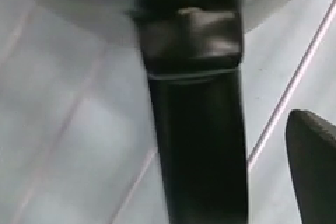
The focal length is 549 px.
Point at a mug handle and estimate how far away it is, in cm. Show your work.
Location: (198, 156)
Endpoints: (155, 131), (243, 120)
Size in the image = sqrt((243 - 155)^2 + (131 - 120)^2) = 89 px
True size: about 1.6 cm
Distance from the camera = focal length * true size / size in the image = 549 * 1.6 / 89 = 9.9 cm
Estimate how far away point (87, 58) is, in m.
0.209
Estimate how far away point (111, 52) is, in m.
0.208
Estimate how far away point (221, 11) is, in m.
0.087
